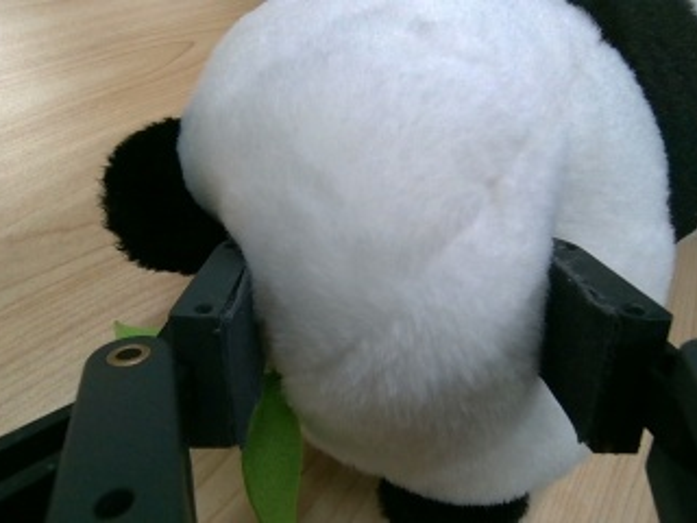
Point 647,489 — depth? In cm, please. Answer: 16.7cm, roughly.
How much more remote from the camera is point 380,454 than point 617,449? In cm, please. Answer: 3.0cm more distance.
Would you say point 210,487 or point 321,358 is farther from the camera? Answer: Probably point 210,487.
